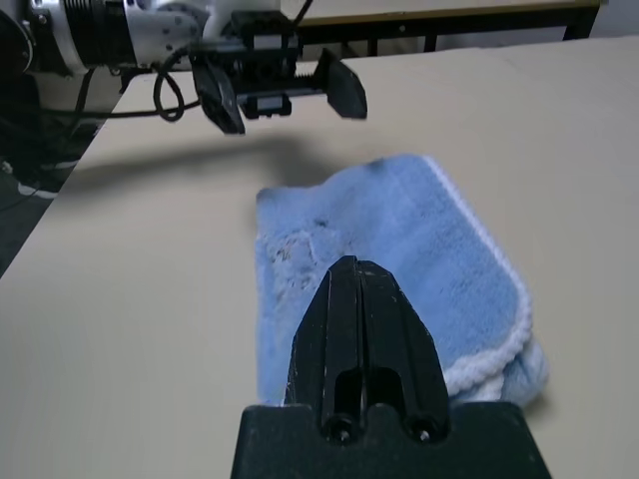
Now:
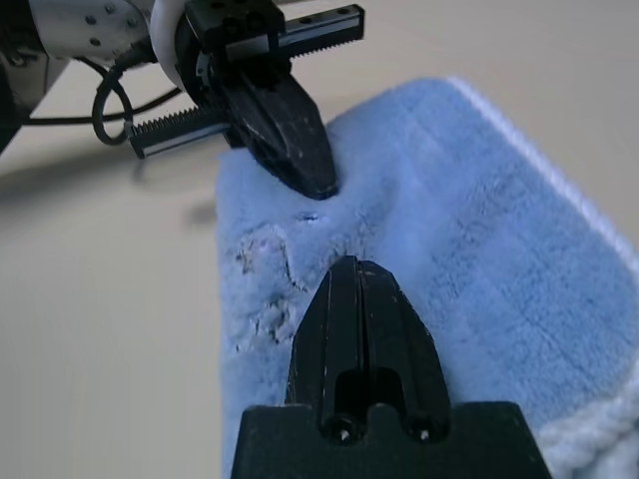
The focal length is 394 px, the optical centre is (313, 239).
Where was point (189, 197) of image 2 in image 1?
[235, 200]
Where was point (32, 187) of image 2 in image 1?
[111, 176]
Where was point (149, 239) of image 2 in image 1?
[204, 227]
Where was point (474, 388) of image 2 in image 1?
hidden
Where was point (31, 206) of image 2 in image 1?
[111, 191]
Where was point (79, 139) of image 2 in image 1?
[146, 143]
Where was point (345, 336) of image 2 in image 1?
on the gripper
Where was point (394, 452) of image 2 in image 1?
on the gripper
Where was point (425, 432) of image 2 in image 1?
on the gripper
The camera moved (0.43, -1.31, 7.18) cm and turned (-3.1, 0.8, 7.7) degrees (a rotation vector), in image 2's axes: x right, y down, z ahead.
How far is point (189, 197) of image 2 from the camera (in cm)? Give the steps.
Same point in image 1: (235, 200)
Lens distortion: small
With the camera's turn undone = (235, 200) rotated by (3.1, -0.8, -7.7) degrees = (223, 190)
Disparity in x = 223 − 189 = 34 px
Pixels from centre = 223 − 313 = -90 px
Depth = (focal length × move right − pixels from centre × move ahead) / disparity = (394 × 0.43 − (-90) × 7.18) / 34 = (169.42 − (-646.2)) / 34 = 815.62 / 34 = 24.0 cm
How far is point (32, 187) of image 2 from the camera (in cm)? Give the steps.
Same point in image 1: (111, 176)
Lens distortion: small
With the camera's turn undone = (111, 176) rotated by (3.1, -0.8, -7.7) degrees = (94, 182)
Disparity in x = 94 − 32 = 62 px
Pixels from centre = 94 − 313 = -219 px
Depth = (focal length × move right − pixels from centre × move ahead) / disparity = (394 × 0.43 − (-219) × 7.18) / 62 = (169.42 − (-1572.42)) / 62 = 1741.84 / 62 = 28.1 cm
